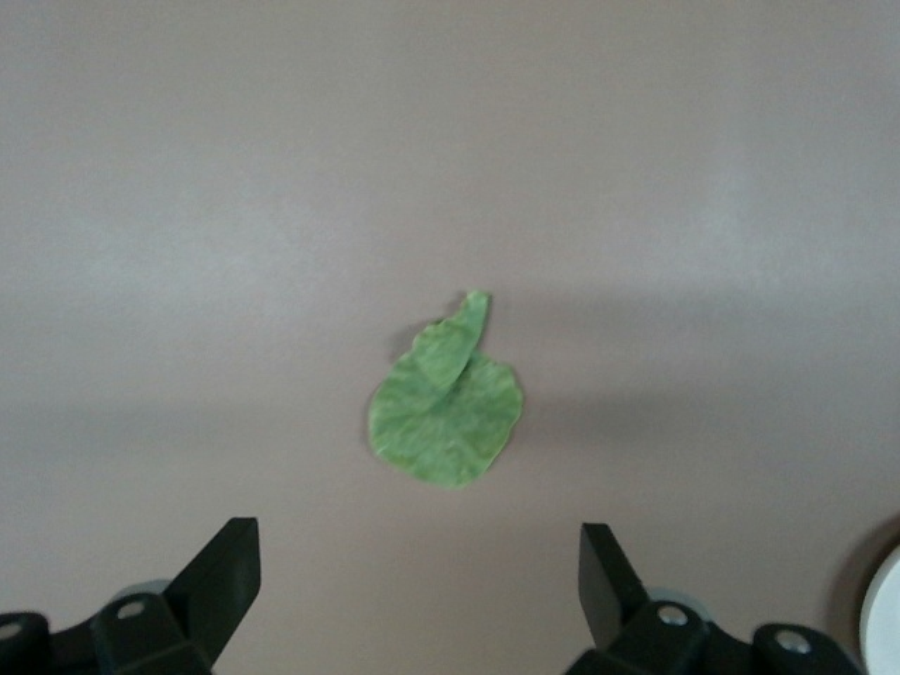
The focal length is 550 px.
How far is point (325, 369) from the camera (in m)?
0.404
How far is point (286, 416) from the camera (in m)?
0.406
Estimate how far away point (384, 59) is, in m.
0.382
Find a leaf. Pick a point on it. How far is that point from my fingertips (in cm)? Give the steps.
Where the fingertips would meet: pixel (420, 549), depth ≈ 16.4 cm
Leaf: pixel (445, 408), depth ≈ 40.6 cm
Ahead = object depth − fingertip depth = 40.6 − 16.4 = 24.2 cm
Right of the fingertips ≈ 0.3 cm
Down from the fingertips ≈ -1.4 cm
Straight-line distance = √(ahead² + right² + down²) = √(24.2² + 0.3² + (-1.4)²) = 24.2 cm
